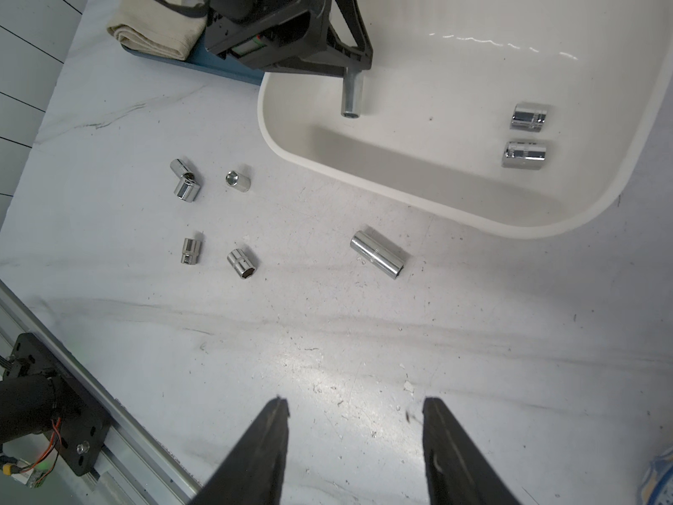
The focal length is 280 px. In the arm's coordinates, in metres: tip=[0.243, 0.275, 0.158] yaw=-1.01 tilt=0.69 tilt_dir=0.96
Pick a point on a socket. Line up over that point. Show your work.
Socket: at (352, 94)
Spot straight below the gripper: (411, 348)
Gap right in the image ≈ -0.042 m
Gap up in the image ≈ 0.199 m
Image right, in the arm's axes = (cos(yaw), sin(yaw)) = (cos(-1.01), sin(-1.01)) = (0.532, -0.847)
Image up, in the arm's axes = (-sin(yaw), cos(yaw)) = (0.847, 0.532)
Move = gap right · image right + gap up · image up = -0.042 · (0.532, -0.847) + 0.199 · (0.847, 0.532) = (0.146, 0.141) m
Goal = tip + move = (0.243, 0.275) + (0.146, 0.141) = (0.389, 0.416) m
Distance to move = √(0.146² + 0.141²) = 0.203 m
Lined up before moving (within 0.02 m)? 0.203 ≥ 0.02, so no
